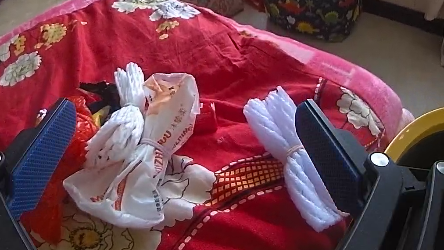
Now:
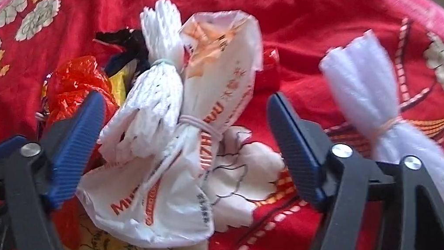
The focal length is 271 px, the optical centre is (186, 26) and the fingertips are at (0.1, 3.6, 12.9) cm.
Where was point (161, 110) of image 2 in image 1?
[129, 128]
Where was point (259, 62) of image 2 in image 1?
[197, 107]
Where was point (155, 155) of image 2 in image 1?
[124, 160]
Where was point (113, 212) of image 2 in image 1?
[92, 201]
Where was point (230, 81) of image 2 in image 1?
[176, 117]
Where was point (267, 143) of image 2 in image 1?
[204, 165]
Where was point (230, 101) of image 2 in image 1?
[176, 130]
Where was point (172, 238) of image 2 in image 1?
[134, 218]
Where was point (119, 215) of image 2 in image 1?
[97, 202]
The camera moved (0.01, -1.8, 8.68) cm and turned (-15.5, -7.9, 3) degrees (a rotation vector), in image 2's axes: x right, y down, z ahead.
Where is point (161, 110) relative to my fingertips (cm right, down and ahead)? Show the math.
In image 1: (129, 128)
Lens distortion: too large to triangulate
Estimated depth ≈ 13.3 cm
Right of the camera ≈ -1.3 cm
Down from the camera ≈ 4.3 cm
Offset = (right, down, depth) - fingertips = (-1.3, 4.3, 13.3) - (0.1, 3.6, 12.9) = (-1.4, 0.7, 0.4) cm
Between the fingers? yes
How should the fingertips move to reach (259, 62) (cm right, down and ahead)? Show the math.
In image 1: (197, 107)
Lens distortion: too large to triangulate
Estimated depth ≈ 17.2 cm
Right of the camera ≈ 4.8 cm
Down from the camera ≈ 2.3 cm
Offset = (right, down, depth) - fingertips = (4.8, 2.3, 17.2) - (0.1, 3.6, 12.9) = (4.7, -1.3, 4.3) cm
Between the fingers? no
